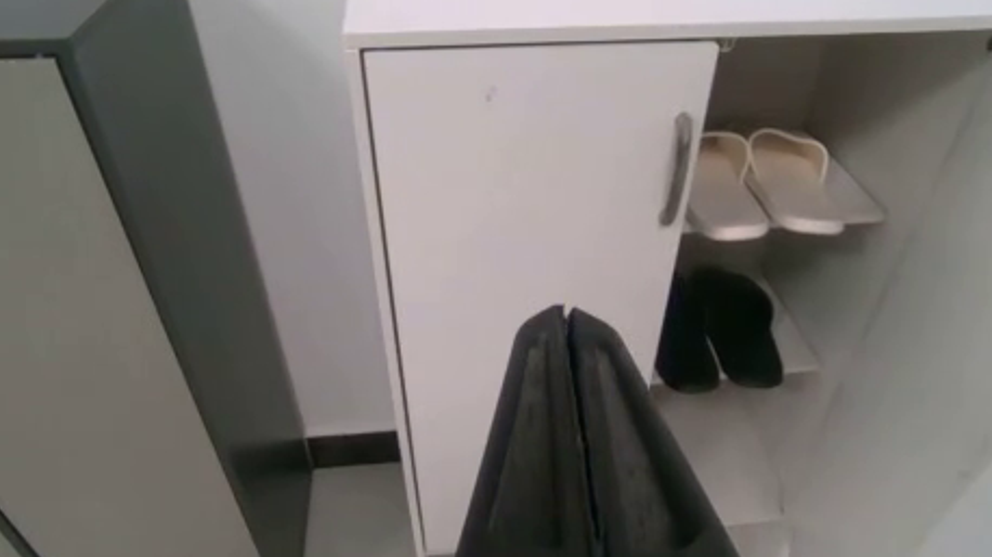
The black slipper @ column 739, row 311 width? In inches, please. Approx. 3.4 in.
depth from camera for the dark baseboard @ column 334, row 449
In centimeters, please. Approx. 117.2 cm.
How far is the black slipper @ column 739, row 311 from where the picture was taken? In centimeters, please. Approx. 89.1 cm.
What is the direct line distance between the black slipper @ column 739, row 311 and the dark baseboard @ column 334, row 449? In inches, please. Approx. 26.4 in.
